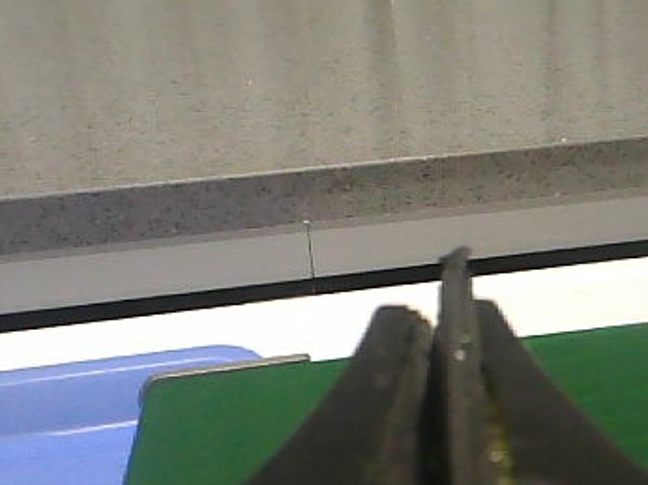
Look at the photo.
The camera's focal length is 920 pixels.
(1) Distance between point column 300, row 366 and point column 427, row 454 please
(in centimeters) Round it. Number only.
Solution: 36
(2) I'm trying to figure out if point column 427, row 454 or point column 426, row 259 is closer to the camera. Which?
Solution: point column 427, row 454
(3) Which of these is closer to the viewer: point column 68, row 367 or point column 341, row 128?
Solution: point column 68, row 367
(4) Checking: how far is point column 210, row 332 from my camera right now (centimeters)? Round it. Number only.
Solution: 62
